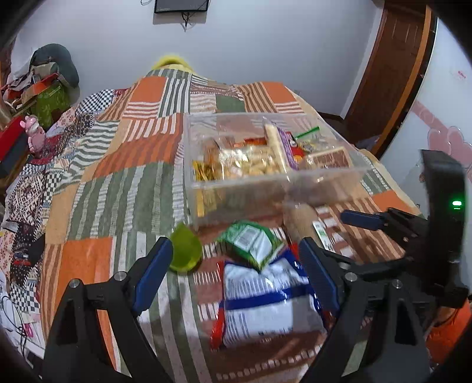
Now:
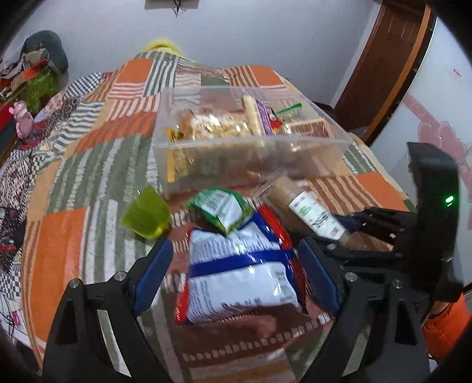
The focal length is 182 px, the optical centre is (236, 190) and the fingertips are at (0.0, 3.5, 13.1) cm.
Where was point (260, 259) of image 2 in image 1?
[293, 294]
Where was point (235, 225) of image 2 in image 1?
[266, 259]
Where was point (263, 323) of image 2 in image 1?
[291, 344]
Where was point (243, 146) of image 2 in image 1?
[270, 181]
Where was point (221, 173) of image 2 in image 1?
[247, 205]
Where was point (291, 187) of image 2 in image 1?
[313, 216]
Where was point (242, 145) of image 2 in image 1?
[269, 181]
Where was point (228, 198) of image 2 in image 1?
[259, 234]
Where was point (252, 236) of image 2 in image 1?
[284, 271]
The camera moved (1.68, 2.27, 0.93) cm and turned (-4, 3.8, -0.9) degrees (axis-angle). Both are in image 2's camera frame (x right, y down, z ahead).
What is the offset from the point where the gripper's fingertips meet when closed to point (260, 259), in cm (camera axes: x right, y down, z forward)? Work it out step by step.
In image 1: (293, 294)
Lens distortion: too large to triangulate
Depth by eye ≈ 10.7 cm
Right of the camera ≈ 1.5 cm
Down from the camera ≈ 4.3 cm
From the fingertips = (right, down, depth) - fingertips = (1.5, 4.3, 10.7) - (0.0, 3.5, 13.1) = (1.5, 0.8, -2.4) cm
Would closing now pinch that exact spot? yes
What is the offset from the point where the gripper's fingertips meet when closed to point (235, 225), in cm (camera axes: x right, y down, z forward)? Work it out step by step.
In image 1: (266, 259)
Lens distortion: too large to triangulate
Depth by eye ≈ 15.1 cm
Right of the camera = (x - centre x) × depth / focal length = (235 - 236) × 15.1 / 182 = -0.1 cm
Down from the camera = (y - centre y) × depth / focal length = (225 - 190) × 15.1 / 182 = 2.9 cm
From the fingertips = (right, down, depth) - fingertips = (-0.1, 2.9, 15.1) - (0.0, 3.5, 13.1) = (-0.1, -0.6, 2.0) cm
Would closing now pinch that exact spot? no
